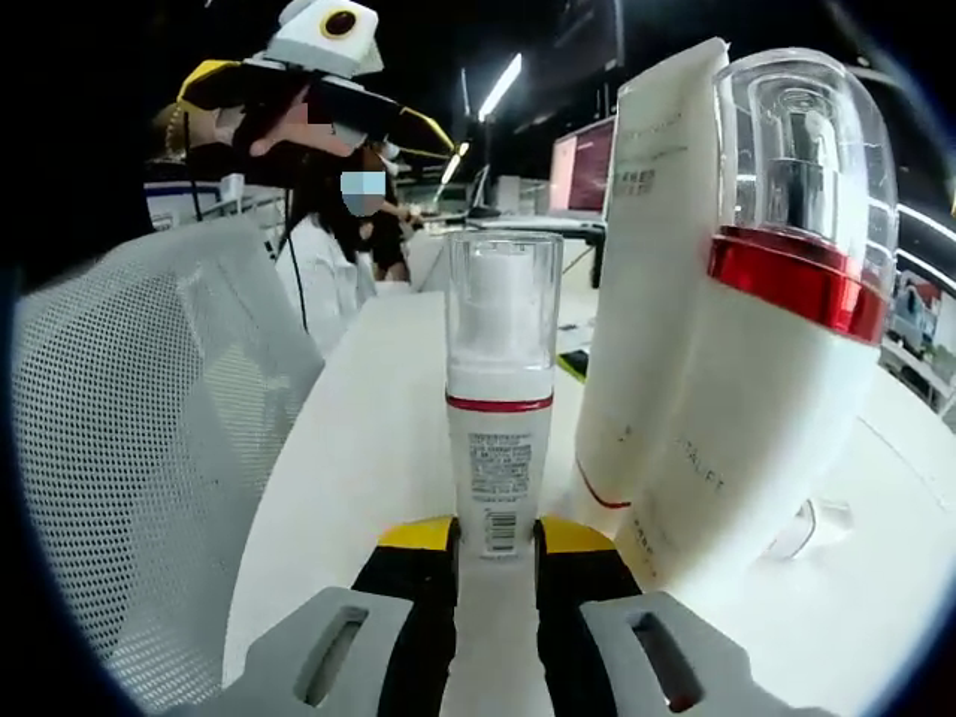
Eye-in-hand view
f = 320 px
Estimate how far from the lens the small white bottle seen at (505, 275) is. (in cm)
Close to 6.3 centimetres.
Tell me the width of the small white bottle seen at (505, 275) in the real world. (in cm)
2.5 centimetres or so.
